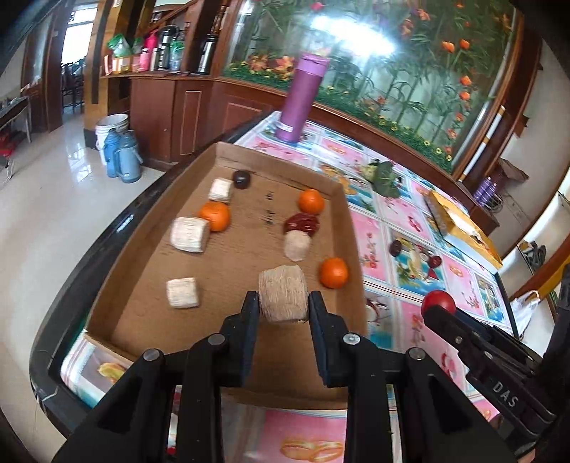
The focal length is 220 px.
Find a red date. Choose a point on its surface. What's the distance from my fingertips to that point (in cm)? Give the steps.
Where the fingertips would meet: at (283, 296), depth ≈ 13.1 cm
Red date: at (302, 223), depth ≈ 24.6 cm
Ahead = object depth - fingertip depth = 24.6 - 13.1 = 11.5 cm
Right of the fingertips ≈ 2.1 cm
Down from the fingertips ≈ -5.3 cm
Distance = √(ahead² + right² + down²) = √(11.5² + 2.1² + (-5.3)²) = 12.8 cm
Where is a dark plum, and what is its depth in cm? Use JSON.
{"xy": [242, 179], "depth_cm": 28.2}
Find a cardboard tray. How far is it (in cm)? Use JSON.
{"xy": [143, 285], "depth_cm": 16.2}
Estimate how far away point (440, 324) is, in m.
0.12
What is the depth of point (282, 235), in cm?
25.4
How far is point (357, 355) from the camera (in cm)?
6.8
